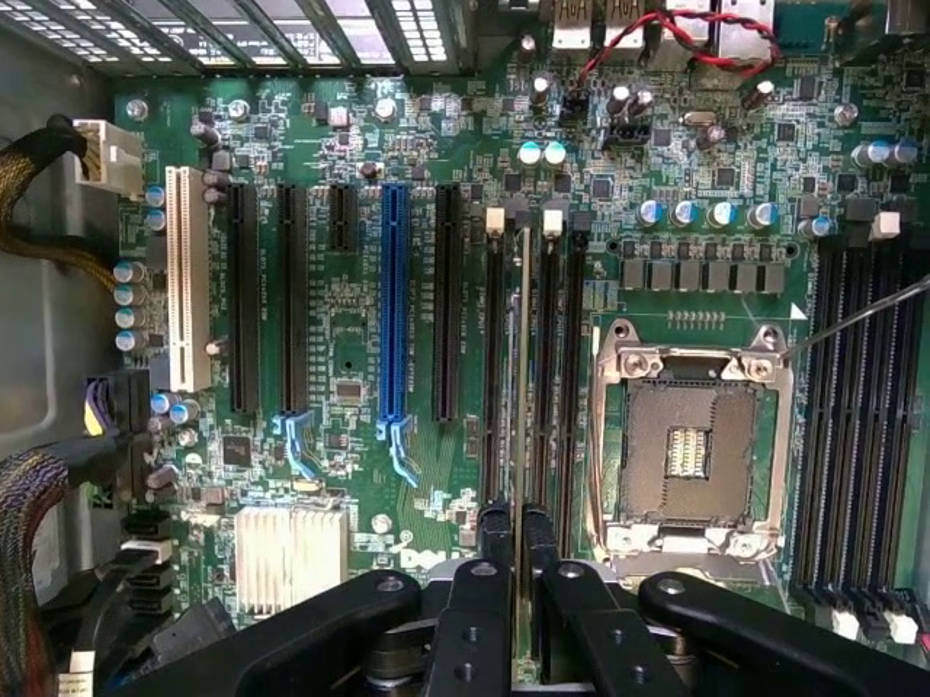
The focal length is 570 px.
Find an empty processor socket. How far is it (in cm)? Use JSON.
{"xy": [683, 436], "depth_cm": 22.3}
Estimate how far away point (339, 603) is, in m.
0.094
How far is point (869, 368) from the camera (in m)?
0.214
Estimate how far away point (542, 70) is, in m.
0.214
